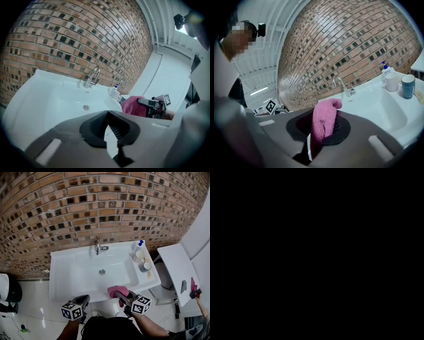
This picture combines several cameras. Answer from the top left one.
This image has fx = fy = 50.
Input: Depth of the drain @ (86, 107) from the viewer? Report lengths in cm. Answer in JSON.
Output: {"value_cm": 32.9}
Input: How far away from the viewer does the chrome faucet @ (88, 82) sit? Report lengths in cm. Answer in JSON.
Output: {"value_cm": 48.8}
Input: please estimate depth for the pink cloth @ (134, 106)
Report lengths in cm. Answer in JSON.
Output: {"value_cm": 19.7}
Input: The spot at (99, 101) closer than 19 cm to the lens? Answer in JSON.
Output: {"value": false}
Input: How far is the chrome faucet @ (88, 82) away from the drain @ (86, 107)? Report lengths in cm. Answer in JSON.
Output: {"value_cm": 25.0}
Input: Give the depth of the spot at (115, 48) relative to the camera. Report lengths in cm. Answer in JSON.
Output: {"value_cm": 50.6}
